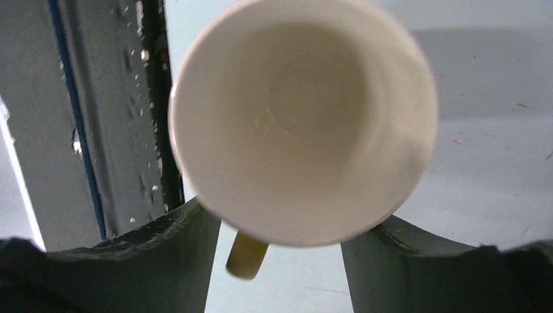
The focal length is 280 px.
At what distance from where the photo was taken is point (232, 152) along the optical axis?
0.393 feet

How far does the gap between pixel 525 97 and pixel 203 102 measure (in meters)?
0.184

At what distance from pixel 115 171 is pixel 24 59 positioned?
0.096 m

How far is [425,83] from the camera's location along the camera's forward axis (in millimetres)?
88

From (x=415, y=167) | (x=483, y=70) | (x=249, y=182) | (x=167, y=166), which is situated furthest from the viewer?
(x=167, y=166)

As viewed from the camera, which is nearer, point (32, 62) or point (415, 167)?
point (415, 167)

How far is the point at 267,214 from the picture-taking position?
0.103 meters

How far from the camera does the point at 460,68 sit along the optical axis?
163mm

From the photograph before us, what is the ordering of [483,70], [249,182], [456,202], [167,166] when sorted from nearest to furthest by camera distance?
[249,182]
[483,70]
[456,202]
[167,166]

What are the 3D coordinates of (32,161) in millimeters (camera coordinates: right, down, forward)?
(-194, 3, 218)

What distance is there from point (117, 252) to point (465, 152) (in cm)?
19.5

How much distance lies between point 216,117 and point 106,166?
0.484ft

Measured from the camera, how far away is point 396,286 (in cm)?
7.2

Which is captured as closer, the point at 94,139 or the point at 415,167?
the point at 415,167

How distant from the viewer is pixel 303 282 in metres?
0.225

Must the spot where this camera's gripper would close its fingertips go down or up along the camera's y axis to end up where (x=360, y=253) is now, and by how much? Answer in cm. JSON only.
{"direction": "down", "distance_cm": 1.8}

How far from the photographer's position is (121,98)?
19.5cm

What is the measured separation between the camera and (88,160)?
8.37 inches

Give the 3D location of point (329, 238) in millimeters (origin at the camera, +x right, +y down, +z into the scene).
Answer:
(17, 27, 94)

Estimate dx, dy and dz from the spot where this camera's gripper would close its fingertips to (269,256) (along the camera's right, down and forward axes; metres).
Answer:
(-0.007, 0.061, 0.072)

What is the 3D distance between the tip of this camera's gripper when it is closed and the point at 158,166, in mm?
107

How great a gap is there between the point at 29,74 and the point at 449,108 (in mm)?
283

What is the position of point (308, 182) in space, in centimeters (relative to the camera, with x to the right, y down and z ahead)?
(1.3, 1.1, 12.4)

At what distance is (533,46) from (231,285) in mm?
262

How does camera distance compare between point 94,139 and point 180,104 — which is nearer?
point 180,104

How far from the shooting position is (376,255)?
87 millimetres

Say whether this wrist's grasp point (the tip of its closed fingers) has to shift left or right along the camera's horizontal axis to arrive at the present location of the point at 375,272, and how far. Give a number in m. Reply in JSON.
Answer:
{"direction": "right", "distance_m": 0.031}
